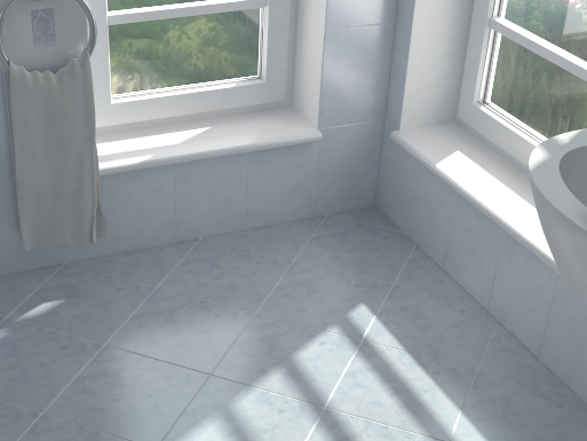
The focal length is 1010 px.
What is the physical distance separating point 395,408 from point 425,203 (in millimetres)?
877

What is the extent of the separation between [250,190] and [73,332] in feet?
2.71

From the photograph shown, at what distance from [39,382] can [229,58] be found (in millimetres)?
1278

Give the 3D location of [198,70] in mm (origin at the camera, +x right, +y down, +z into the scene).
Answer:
(-313, -489, 3352)

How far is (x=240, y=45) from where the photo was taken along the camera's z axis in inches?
133

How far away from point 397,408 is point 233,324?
22.4 inches

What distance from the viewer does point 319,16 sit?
326cm

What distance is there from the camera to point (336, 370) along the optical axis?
282cm

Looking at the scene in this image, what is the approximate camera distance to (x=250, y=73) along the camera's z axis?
11.3 feet

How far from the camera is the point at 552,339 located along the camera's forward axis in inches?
112

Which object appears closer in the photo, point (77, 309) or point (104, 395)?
point (104, 395)

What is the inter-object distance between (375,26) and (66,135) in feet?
3.48

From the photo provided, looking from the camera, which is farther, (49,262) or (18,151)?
(49,262)

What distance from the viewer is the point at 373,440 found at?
8.44 ft

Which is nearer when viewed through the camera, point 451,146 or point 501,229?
point 501,229

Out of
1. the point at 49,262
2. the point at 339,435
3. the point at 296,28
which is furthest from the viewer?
the point at 296,28

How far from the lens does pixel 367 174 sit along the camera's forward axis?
359 cm

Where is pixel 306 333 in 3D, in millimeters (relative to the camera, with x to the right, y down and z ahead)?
(36, 331, 2963)

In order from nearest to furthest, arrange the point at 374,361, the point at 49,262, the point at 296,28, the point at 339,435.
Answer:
the point at 339,435
the point at 374,361
the point at 49,262
the point at 296,28

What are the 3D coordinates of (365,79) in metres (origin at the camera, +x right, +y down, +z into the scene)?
(0.23, -0.46, 3.40)

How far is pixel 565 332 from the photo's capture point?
2790 millimetres

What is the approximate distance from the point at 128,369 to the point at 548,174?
1.30 meters

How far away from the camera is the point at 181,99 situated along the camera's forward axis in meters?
3.35
